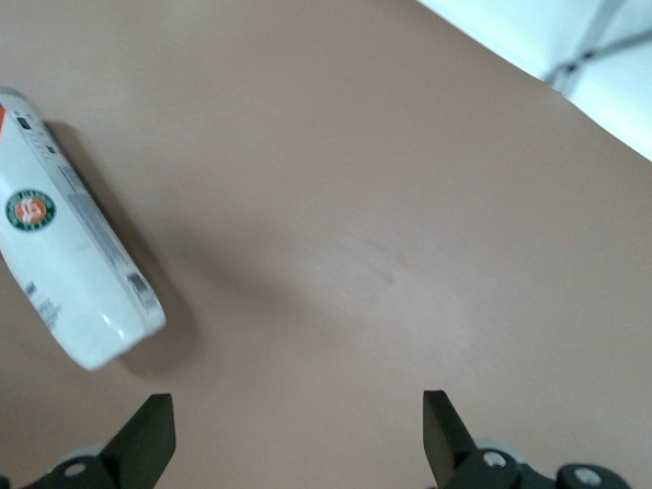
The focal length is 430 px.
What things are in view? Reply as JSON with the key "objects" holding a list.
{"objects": ["white container with a round logo", "tan surface", "two gripper fingers"]}
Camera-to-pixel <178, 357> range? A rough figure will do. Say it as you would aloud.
Fourteen inches.
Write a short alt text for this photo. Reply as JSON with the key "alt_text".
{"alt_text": "A white container with a round logo lies on a plain tan surface, with two dark gripper fingers at the bottom edge."}
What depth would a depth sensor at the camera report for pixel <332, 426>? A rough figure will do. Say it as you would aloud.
Fifteen inches.
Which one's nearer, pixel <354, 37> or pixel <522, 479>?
Pixel <522, 479>.
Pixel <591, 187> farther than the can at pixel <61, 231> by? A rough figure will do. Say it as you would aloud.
Four inches.
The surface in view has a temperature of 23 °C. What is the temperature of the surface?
23 °C
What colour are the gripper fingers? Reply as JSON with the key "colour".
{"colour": "black"}
